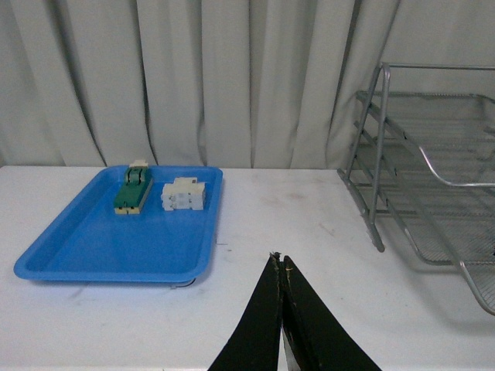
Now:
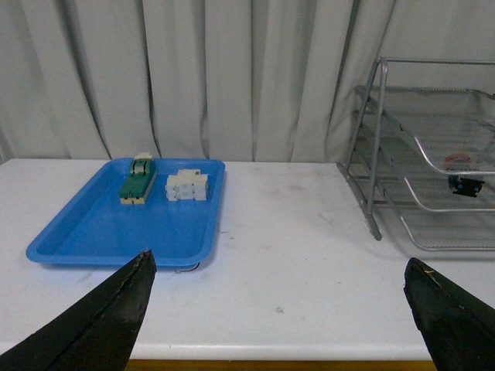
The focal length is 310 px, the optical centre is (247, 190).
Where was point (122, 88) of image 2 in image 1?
[116, 94]
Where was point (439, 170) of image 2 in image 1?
[446, 181]
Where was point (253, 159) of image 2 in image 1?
[251, 166]
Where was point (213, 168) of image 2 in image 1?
[211, 175]
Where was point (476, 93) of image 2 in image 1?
[480, 98]
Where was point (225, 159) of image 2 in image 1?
[223, 166]
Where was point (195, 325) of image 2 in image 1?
[190, 347]
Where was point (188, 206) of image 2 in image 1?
[184, 216]
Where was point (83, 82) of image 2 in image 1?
[77, 87]
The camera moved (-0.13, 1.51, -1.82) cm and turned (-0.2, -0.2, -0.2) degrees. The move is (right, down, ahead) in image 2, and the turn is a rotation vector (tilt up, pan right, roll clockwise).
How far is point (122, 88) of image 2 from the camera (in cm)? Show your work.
In image 1: (116, 94)
Lens distortion: small
With the camera's turn undone = (116, 94) rotated by (0.2, 0.2, 0.2) degrees = (117, 92)
Parallax in x = 117 − 122 = -5 px, too small to triangulate
Estimated depth ≈ 63.6 cm
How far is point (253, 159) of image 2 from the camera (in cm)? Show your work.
In image 1: (251, 166)
Lens distortion: small
With the camera's turn undone = (251, 166) rotated by (0.2, 0.2, 0.2) degrees = (252, 165)
Parallax in y = 165 − 159 = 6 px, too small to triangulate
Estimated depth ≈ 74.7 cm
